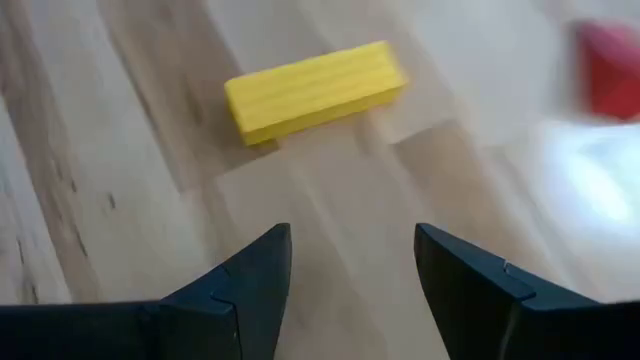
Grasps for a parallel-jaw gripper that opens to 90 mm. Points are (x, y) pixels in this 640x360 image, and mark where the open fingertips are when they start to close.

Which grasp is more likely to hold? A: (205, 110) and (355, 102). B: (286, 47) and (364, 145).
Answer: B

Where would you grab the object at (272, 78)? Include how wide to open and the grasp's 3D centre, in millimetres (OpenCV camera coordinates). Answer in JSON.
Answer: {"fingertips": [[295, 54], [336, 143]], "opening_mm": 47, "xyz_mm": [-5, -36, 143]}

